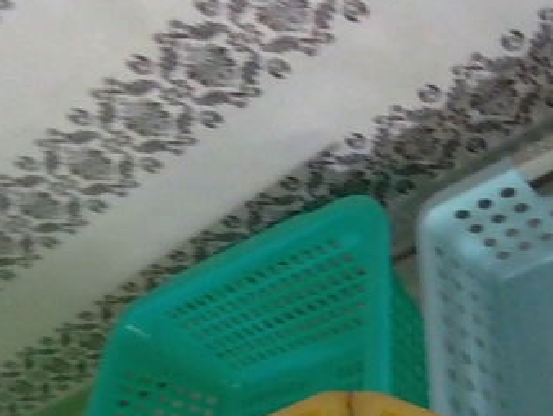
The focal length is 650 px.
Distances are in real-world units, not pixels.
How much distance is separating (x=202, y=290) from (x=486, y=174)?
215mm

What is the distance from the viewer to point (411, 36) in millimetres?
369

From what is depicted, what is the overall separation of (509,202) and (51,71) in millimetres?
279

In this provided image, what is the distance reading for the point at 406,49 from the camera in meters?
0.375

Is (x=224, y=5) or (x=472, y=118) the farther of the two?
(x=472, y=118)

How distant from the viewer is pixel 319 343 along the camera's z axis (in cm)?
47.2

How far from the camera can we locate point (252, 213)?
0.481m

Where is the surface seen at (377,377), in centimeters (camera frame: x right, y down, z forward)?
(4.8, 8.0, 30.3)

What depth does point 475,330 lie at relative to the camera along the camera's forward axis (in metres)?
0.351

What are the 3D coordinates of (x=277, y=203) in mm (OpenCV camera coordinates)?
(1, -3, 473)

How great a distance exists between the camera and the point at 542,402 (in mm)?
341

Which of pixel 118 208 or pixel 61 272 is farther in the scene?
pixel 61 272

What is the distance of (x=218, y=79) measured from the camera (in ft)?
1.297

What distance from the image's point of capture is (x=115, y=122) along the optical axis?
42.2 centimetres

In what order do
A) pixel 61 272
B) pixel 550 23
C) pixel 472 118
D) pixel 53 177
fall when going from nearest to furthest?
pixel 550 23 < pixel 472 118 < pixel 53 177 < pixel 61 272

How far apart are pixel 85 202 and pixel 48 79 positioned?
0.348 feet

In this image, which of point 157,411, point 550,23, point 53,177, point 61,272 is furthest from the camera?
point 61,272

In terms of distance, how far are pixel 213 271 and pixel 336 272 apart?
8.5 cm

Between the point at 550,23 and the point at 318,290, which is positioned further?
the point at 318,290

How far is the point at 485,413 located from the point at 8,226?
1.184ft

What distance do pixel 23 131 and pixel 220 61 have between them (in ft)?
0.463

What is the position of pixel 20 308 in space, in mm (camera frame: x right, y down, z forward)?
(-216, 85, 573)

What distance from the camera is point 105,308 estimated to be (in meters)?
0.572
